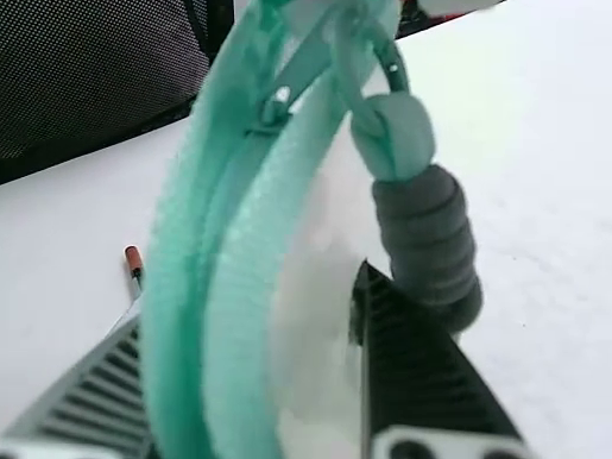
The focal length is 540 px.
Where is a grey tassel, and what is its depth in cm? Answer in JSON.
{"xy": [427, 236], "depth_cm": 14.3}
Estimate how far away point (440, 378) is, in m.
0.123
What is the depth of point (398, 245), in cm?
14.9
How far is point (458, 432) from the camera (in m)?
0.108
